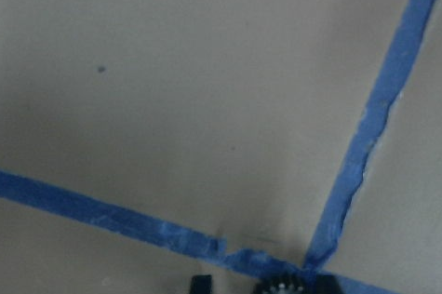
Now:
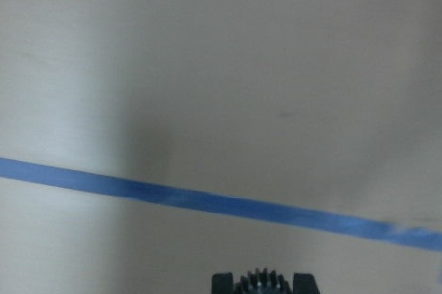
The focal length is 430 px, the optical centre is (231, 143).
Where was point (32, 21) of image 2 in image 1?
out of view
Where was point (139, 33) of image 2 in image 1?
out of view
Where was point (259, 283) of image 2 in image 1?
moved
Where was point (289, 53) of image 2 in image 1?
out of view
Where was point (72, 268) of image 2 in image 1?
out of view
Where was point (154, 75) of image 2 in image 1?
out of view
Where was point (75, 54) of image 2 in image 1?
out of view
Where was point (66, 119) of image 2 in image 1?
out of view
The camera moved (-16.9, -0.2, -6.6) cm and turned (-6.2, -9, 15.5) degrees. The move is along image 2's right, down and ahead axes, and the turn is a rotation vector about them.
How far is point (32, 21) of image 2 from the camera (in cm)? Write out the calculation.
Same point in image 1: out of view, so can't triangulate
Depth by eye ~ 22.1 cm
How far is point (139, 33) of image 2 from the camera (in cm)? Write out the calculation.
Same point in image 1: out of view, so can't triangulate
Depth by eye ~ 21.8 cm
